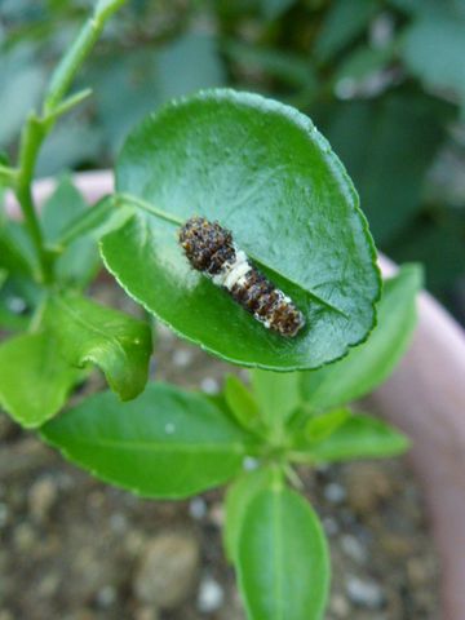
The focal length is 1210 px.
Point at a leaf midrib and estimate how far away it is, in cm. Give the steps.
Position in the image: (159, 447)
Opposite edges: (51, 439), (244, 452)
Size in pixels = sqrt((244 - 51)^2 + (452 - 439)^2) = 193 px
True size ≈ 2.8 cm
Depth = focal length * true size / size in pixels = 1210 * 2.8 / 193 = 17.6 cm
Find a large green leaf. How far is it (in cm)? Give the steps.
Position in the image: (264, 220)
Opposite edges: (150, 116), (349, 344)
Size in pixels = sqrt((349 - 150)^2 + (344 - 116)^2) = 303 px
True size ≈ 3.5 cm
Depth = focal length * true size / size in pixels = 1210 * 3.5 / 303 = 14.0 cm
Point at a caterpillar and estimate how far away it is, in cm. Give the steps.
Position in the image: (238, 275)
Opposite edges: (184, 224), (297, 332)
Size in pixels = sqrt((297 - 184)^2 + (332 - 224)^2) = 156 px
True size ≈ 1.8 cm
Depth = focal length * true size / size in pixels = 1210 * 1.8 / 156 = 14.0 cm
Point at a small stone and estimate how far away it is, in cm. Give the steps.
Position in the image: (168, 570)
Opposite edges: (153, 603), (186, 532)
Size in pixels = sqrt((186 - 153)^2 + (603 - 532)^2) = 78 px
True size ≈ 1.3 cm
Depth = focal length * true size / size in pixels = 1210 * 1.3 / 78 = 20.2 cm
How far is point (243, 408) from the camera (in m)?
0.172
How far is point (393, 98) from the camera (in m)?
0.261
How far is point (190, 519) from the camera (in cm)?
20.4
